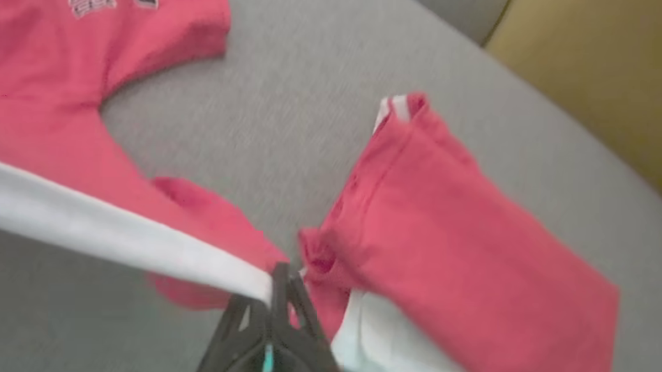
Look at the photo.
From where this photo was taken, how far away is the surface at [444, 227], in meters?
~0.278 m
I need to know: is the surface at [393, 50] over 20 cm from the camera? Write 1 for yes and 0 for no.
1
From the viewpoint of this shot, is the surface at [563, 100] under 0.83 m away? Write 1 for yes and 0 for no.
1
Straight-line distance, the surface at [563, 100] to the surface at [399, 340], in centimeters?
~37.6 cm
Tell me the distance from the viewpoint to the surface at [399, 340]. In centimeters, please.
~25.0 cm
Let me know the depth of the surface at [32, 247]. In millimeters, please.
~195 mm
